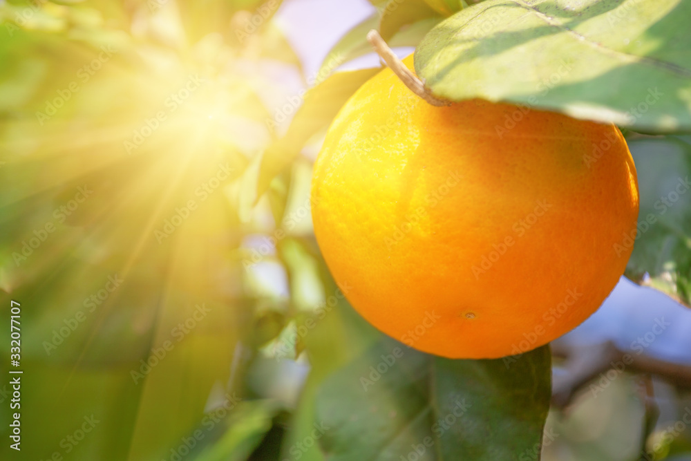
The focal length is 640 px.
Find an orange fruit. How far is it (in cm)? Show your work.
Position in the image: (472, 218)
Edges: (311, 191), (629, 249)
Size in pixels = sqrt((629 - 311)^2 + (249 - 191)^2) = 323 px
Real size ≈ 6.9 cm
Depth = focal length * real size / size in pixels = 640 * 6.9 / 323 = 13.7 cm
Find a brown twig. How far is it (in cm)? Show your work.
Position in the image: (402, 70)
Edges: (367, 34), (438, 106)
Size in pixels = sqrt((438 - 367)^2 + (106 - 34)^2) = 101 px
Real size ≈ 1.8 cm
Depth = focal length * real size / size in pixels = 640 * 1.8 / 101 = 11.4 cm
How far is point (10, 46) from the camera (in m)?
0.188
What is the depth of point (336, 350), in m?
0.192
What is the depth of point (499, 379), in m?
0.173
